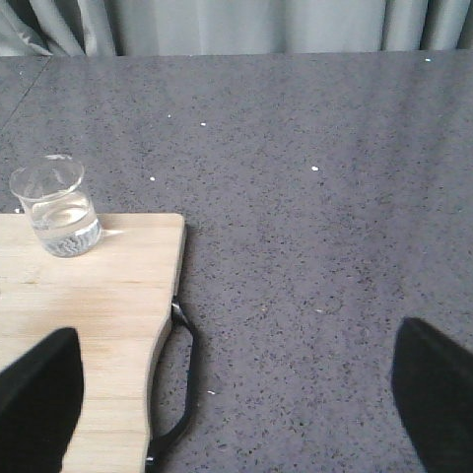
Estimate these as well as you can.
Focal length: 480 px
- How should I move, left or right, to get my gripper in line with the black handle? Use a full sentence.
- Compared with the jaws, the black handle is off to the left.
- Teleop check — nudging the hand 8.7 in forward, would it still be short of the black handle? Reply YES or NO.
- NO.
